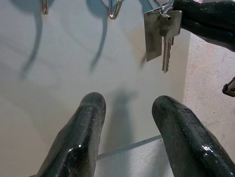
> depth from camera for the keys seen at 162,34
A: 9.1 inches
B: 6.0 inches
B
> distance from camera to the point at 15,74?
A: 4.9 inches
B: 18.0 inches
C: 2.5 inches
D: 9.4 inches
A
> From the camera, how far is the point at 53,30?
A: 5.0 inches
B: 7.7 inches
A
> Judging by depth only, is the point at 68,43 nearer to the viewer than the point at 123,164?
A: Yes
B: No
A
